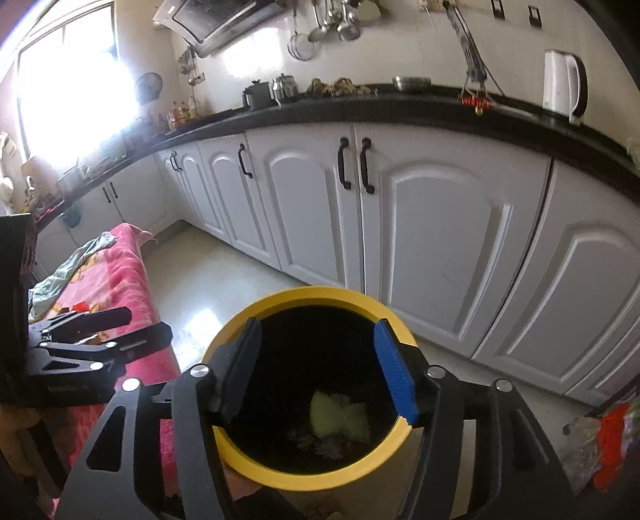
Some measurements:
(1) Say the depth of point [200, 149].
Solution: approx. 91 cm
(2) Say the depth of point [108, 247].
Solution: approx. 50 cm
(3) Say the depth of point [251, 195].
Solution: approx. 86 cm
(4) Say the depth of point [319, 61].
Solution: approx. 87 cm
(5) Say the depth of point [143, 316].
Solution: approx. 29 cm
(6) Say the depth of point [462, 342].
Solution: approx. 59 cm
